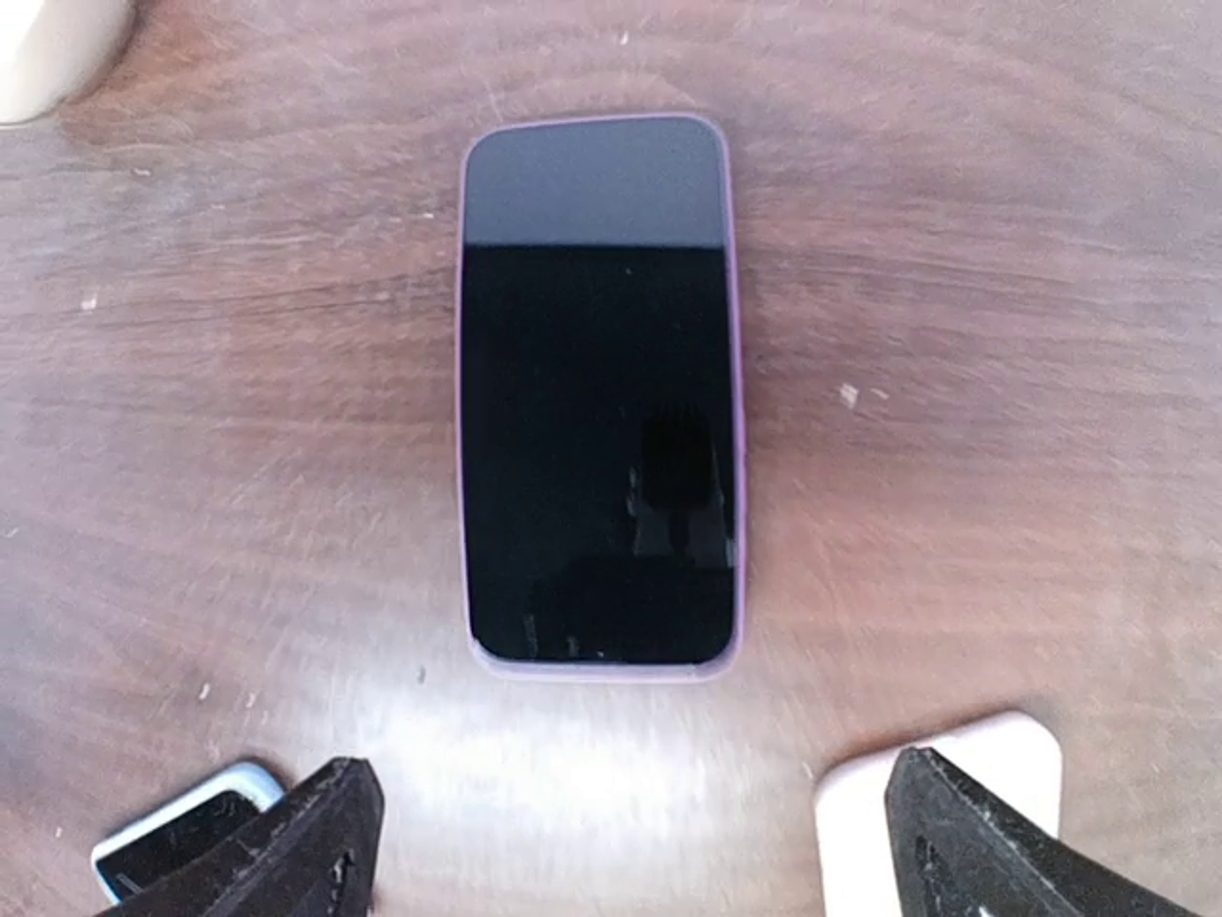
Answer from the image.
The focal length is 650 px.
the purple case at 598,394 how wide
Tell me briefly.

Something like 7.3 centimeters.

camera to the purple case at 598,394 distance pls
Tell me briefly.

Depth: 16.1 centimeters.

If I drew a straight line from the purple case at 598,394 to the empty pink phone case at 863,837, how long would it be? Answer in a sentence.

That's roughly 14.9 centimeters.

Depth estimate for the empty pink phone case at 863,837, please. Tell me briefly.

Approximately 15.8 centimeters.

